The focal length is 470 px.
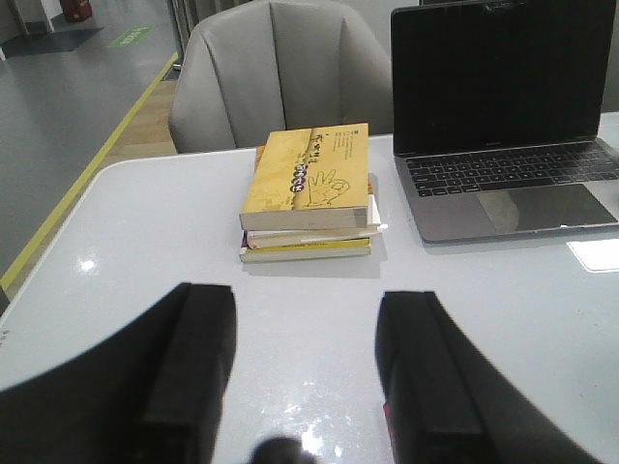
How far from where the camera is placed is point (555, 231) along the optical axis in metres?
0.55

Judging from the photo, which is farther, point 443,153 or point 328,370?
point 443,153

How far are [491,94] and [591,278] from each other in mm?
306

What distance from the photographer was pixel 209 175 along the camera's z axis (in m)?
0.74

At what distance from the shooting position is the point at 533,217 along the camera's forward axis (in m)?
0.56

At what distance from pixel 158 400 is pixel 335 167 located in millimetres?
524

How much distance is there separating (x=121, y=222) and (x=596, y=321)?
1.879 feet

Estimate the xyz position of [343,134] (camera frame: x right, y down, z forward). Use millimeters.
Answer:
(47, -106, 664)

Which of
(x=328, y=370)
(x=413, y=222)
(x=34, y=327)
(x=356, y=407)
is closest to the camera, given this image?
(x=356, y=407)

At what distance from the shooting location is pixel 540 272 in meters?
0.50

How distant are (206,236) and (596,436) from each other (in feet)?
1.48

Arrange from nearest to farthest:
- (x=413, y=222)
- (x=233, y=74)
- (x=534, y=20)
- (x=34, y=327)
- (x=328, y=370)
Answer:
(x=328, y=370), (x=34, y=327), (x=413, y=222), (x=534, y=20), (x=233, y=74)

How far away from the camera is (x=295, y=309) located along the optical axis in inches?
19.35

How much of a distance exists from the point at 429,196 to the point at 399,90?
16.6cm

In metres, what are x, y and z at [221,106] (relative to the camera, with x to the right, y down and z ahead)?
(-0.186, -0.219, 1.003)

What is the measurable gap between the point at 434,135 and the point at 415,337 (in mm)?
648

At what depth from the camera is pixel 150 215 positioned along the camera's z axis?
2.181 feet

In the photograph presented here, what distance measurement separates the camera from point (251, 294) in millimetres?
516

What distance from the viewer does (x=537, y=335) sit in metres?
0.44

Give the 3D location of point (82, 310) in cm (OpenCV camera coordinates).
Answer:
(-24.8, 10.9, 52.1)

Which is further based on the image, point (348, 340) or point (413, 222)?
point (413, 222)

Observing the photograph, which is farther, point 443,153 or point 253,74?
point 253,74

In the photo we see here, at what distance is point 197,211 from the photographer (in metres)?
0.66
